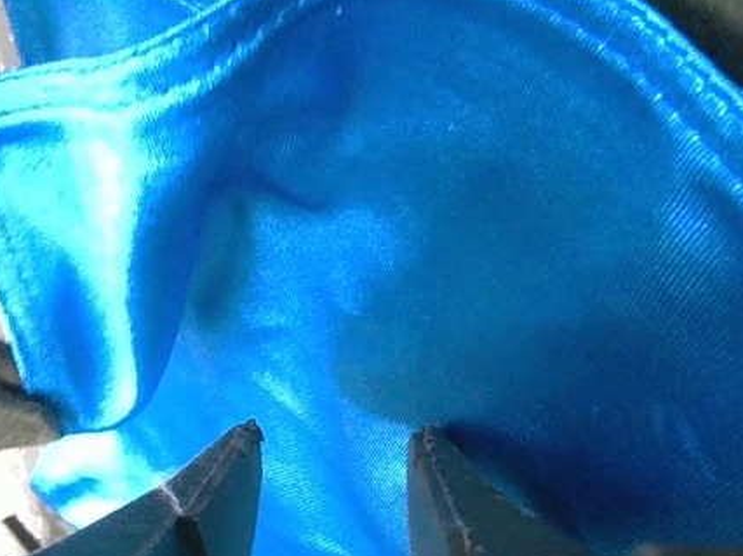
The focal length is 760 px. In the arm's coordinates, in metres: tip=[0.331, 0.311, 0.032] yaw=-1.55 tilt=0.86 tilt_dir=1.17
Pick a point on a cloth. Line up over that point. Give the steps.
Cloth: pixel (374, 191)
Where the gripper would land: (366, 418)
Offset right in the picture: about 0.004 m
Offset up in the picture: about 0.051 m
Picture right, in the arm's axes = (cos(yaw), sin(yaw)) = (cos(-1.55), sin(-1.55)) = (0.021, -1.000)
Picture up, in the arm's axes = (-sin(yaw), cos(yaw)) = (1.000, 0.021)
Move = offset right * picture right + offset up * picture up = 0.004 * (0.021, -1.000) + 0.051 * (1.000, 0.021) = (0.051, -0.003) m
Target = tip + move = (0.331, 0.311) + (0.051, -0.003) = (0.382, 0.308) m
Length of the move = sqrt(0.051^2 + (-0.003)^2) = 0.051 m
Lined up before moving (within 0.02 m)? 0.051 >= 0.02, so no
